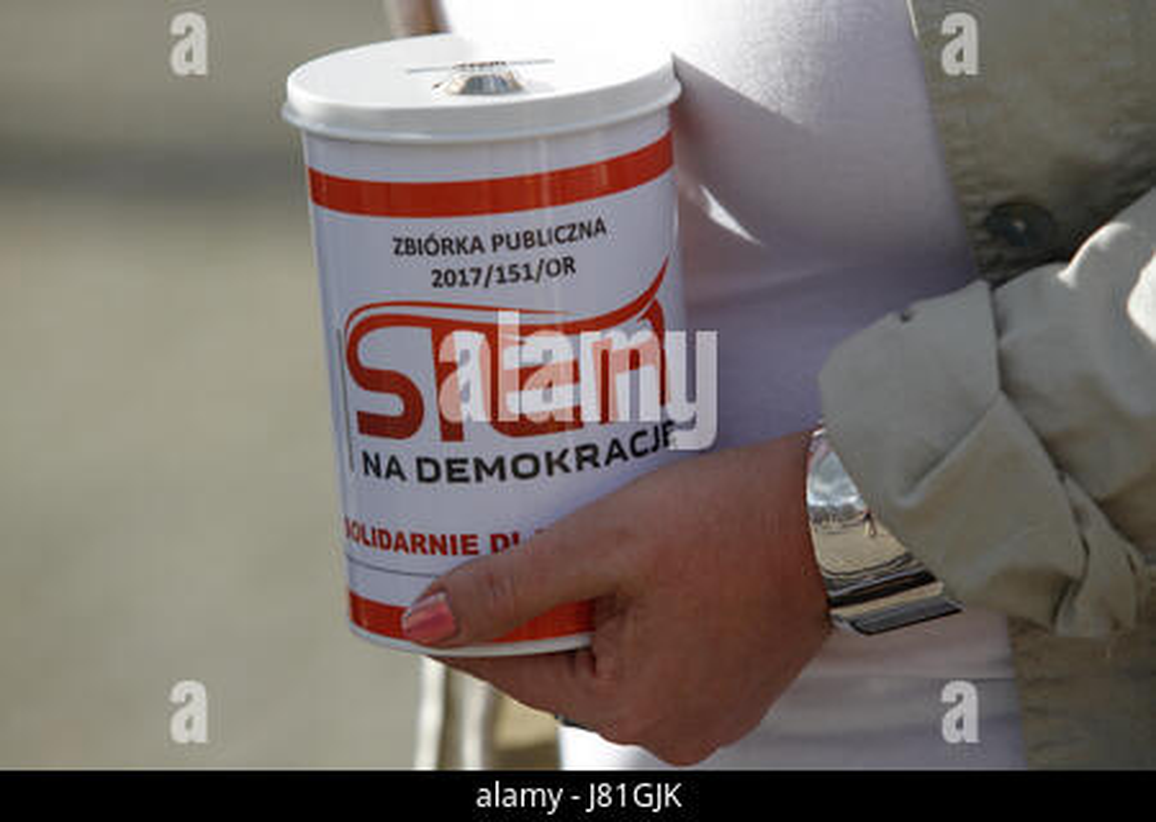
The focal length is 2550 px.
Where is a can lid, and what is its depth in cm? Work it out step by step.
Location: (476, 91)
Edges: (291, 96), (676, 86)
Span in pixels = sqrt((676 - 291)**2 + (96 - 86)**2) = 385 px
True span ~ 11.1 cm
Depth = focal length * true span / span in pixels = 2550 * 11.1 / 385 = 73.5 cm
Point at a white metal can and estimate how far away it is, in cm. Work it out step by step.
Location: (486, 299)
Edges: (461, 653), (502, 57)
Span in pixels = sqrt((502 - 461)**2 + (653 - 57)**2) = 597 px
True span ~ 17.2 cm
Depth = focal length * true span / span in pixels = 2550 * 17.2 / 597 = 73.5 cm
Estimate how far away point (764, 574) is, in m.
0.752
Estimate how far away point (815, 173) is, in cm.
75.2
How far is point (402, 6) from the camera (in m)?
0.856
